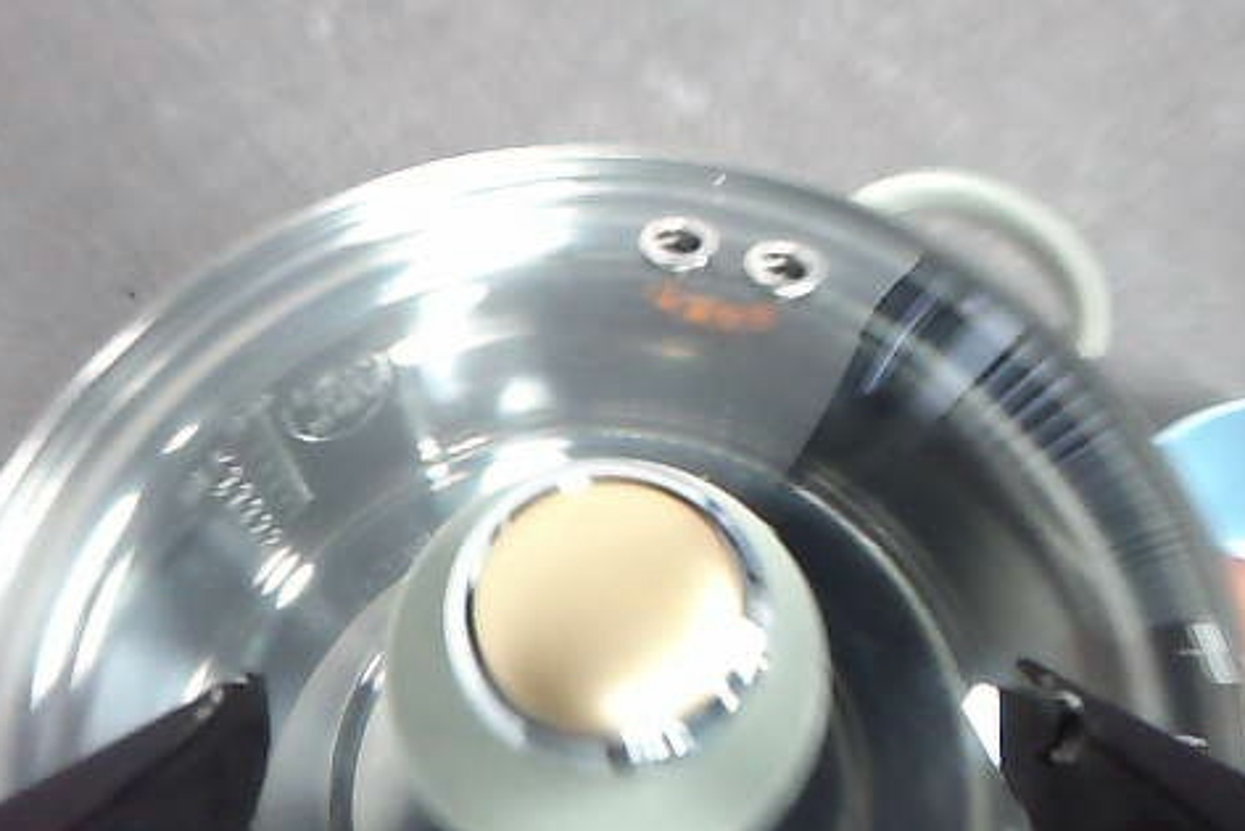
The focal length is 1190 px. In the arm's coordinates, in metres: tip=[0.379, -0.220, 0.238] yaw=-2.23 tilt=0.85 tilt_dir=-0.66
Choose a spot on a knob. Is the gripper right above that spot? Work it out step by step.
Knob: at (607, 660)
Where the gripper would land: (639, 779)
Gap right in the image ≈ -0.005 m
Gap up in the image ≈ 0.014 m
Image right, in the arm's axes = (cos(yaw), sin(yaw)) = (cos(-2.23), sin(-2.23)) = (-0.612, -0.790)
Image up, in the arm's axes = (-sin(yaw), cos(yaw)) = (0.790, -0.612)
Move = gap right × image right + gap up × image up = -0.005 × (-0.612, -0.790) + 0.014 × (0.790, -0.612) = (0.014, -0.005) m
New position = tip + move = (0.379, -0.220) + (0.014, -0.005) = (0.393, -0.225) m
Distance to move = √(0.014² + (-0.005)²) = 0.015 m
Lined up (within 0.02 m)? 0.015 < 0.02, so yes
